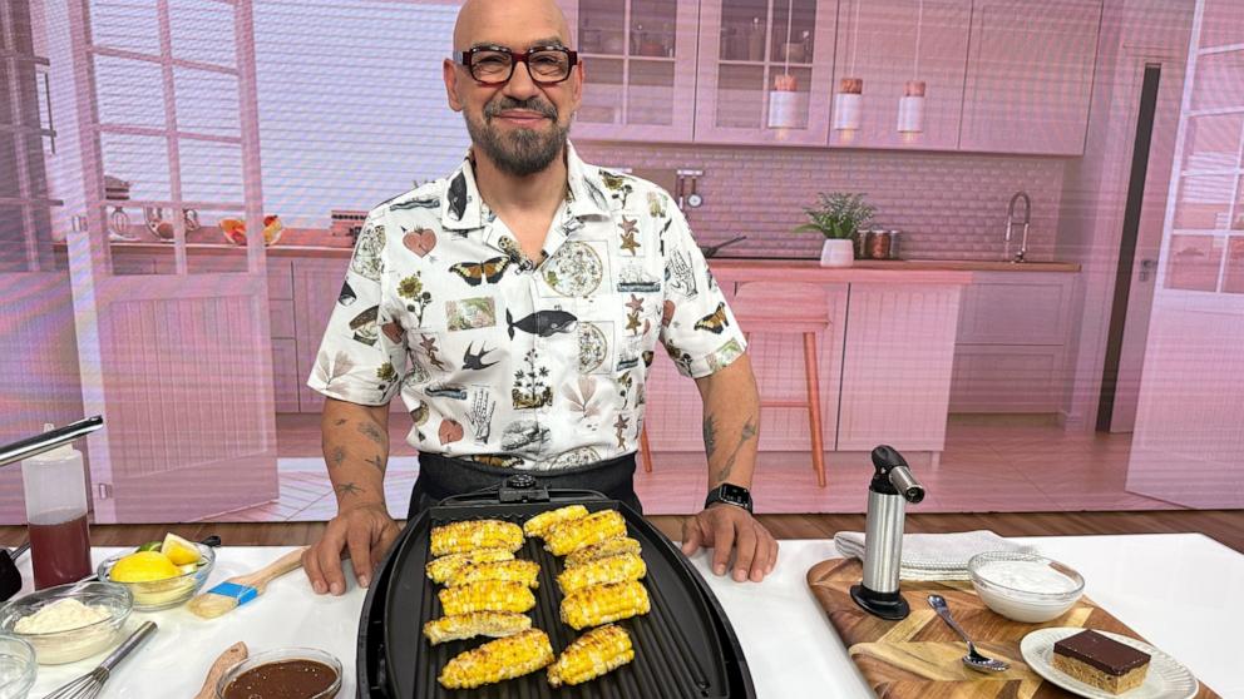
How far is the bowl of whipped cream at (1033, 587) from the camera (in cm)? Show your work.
Edge pixels: (969, 576), (1084, 588)
Real size ~ 13.7 cm
Size in pixels = sqrt((1084 - 969)**2 + (588 - 576)**2) = 116 px
Focal length ~ 800 px
Depth = focal length * real size / size in pixels = 800 * 13.7 / 116 = 94.5 cm
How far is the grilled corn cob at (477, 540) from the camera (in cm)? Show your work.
Edge pixels: (429, 540), (523, 534)
Real size ~ 11.1 cm
Size in pixels = sqrt((523 - 429)**2 + (540 - 534)**2) = 94 px
Depth = focal length * real size / size in pixels = 800 * 11.1 / 94 = 94.5 cm
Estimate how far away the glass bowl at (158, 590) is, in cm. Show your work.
Edge pixels: (97, 578), (215, 557)
Real size ~ 14.0 cm
Size in pixels = sqrt((215 - 97)**2 + (578 - 557)**2) = 120 px
Depth = focal length * real size / size in pixels = 800 * 14.0 / 120 = 93.3 cm
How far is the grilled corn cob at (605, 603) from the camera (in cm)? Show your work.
Edge pixels: (560, 615), (648, 594)
Real size ~ 9.2 cm
Size in pixels = sqrt((648 - 560)**2 + (615 - 594)**2) = 90 px
Depth = focal length * real size / size in pixels = 800 * 9.2 / 90 = 81.8 cm
